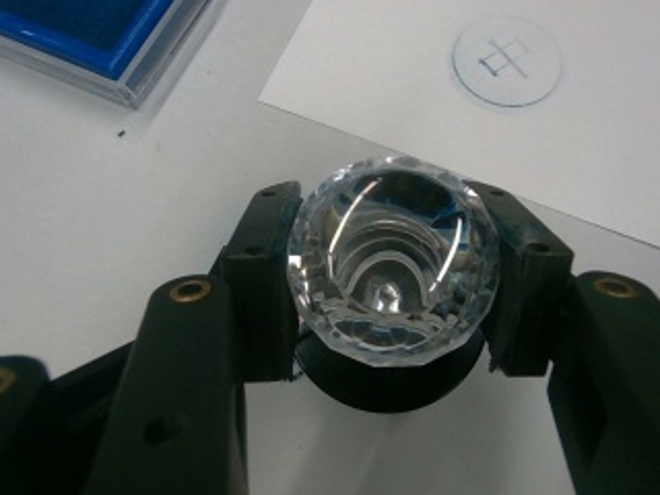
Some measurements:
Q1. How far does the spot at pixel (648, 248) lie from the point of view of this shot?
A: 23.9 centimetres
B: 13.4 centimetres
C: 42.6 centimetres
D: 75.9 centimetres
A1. B

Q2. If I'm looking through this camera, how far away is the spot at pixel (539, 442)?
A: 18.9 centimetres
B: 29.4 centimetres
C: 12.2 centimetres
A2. C

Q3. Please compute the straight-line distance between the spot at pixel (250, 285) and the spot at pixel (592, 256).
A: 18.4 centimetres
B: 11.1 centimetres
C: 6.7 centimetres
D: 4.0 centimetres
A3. B

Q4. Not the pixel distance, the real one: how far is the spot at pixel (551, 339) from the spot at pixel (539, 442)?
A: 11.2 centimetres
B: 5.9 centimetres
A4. B

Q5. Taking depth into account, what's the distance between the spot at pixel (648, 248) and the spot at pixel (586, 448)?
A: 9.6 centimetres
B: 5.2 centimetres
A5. A

